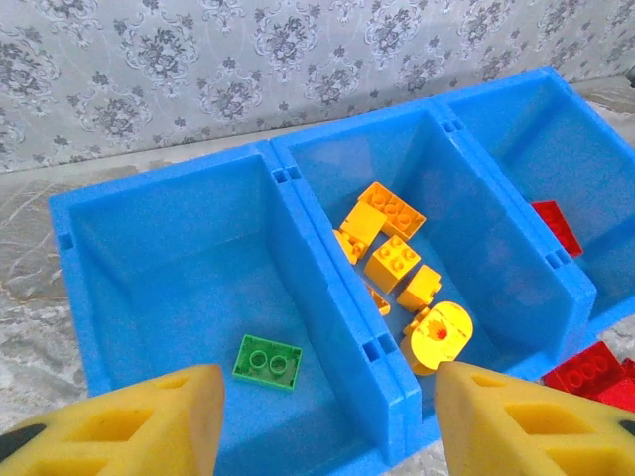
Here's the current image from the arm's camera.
How much distance separates the camera from pixel (134, 204) (inches)?
10.7 inches
How much distance separates the camera from the blue bin at (317, 268) (inches)?
10.0 inches
How much distance separates the camera from pixel (64, 110) (inches)?
14.1 inches
How much distance separates the camera from pixel (248, 361) (inches)?
12.1 inches
How much distance separates the camera from pixel (581, 222) (inches)?
15.8 inches
How much distance separates the camera from pixel (101, 34) (inches)?
12.4 inches
Compare the depth of pixel (459, 381) and pixel (420, 250); which is closer to the camera?
pixel (459, 381)
